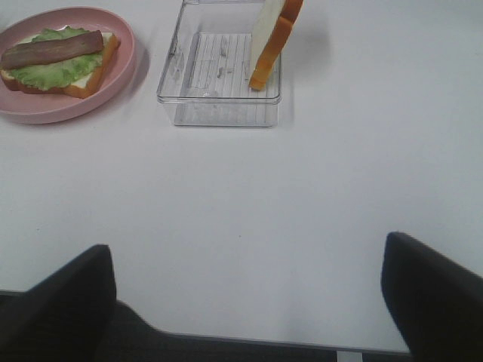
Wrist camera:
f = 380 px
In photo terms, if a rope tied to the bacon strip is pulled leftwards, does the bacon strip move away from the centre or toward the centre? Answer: away from the centre
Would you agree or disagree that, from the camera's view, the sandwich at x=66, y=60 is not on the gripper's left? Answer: disagree
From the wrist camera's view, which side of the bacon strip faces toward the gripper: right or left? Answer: right
